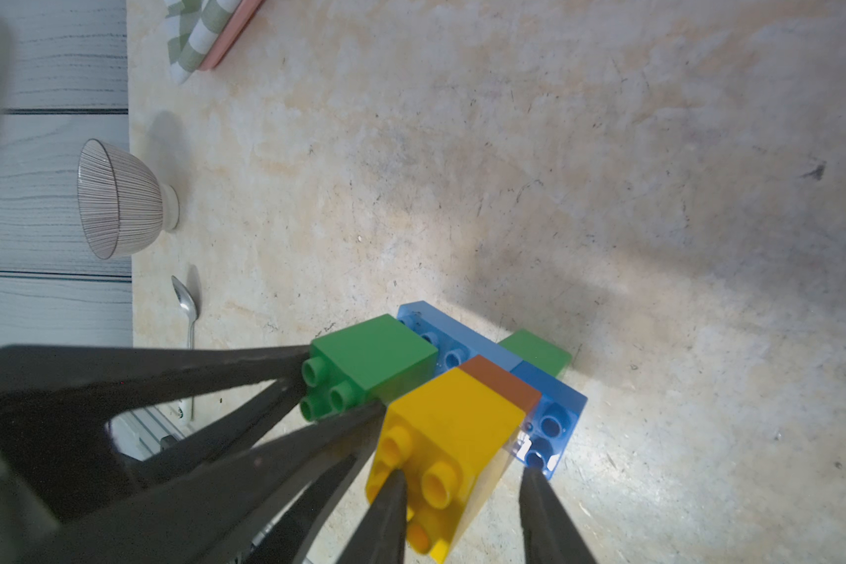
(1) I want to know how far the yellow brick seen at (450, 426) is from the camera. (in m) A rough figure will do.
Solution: ~0.09 meters.
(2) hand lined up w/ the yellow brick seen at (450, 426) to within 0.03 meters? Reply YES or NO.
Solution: YES.
